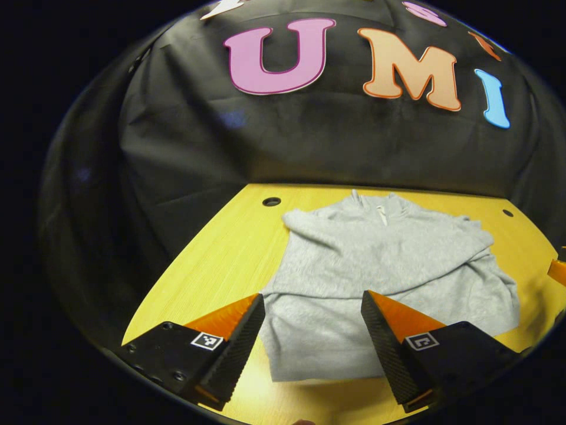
- nearer the camera? the spot at (x=213, y=183) or the spot at (x=287, y=291)
- The spot at (x=287, y=291)
- Relative to the camera, is the spot at (x=364, y=149) nearer than the spot at (x=218, y=159)? True or false?
- True
- The spot at (x=409, y=262) is how far from the camera?
- 25.7 centimeters
- the spot at (x=154, y=205) further than 30 centimeters from cam
True or false?
- True
- Tell me how far it is between the spot at (x=213, y=183) and the spot at (x=154, y=205).
- 28.0 centimeters
- what is distance of the spot at (x=438, y=316) to the camera
- 16.0 centimeters
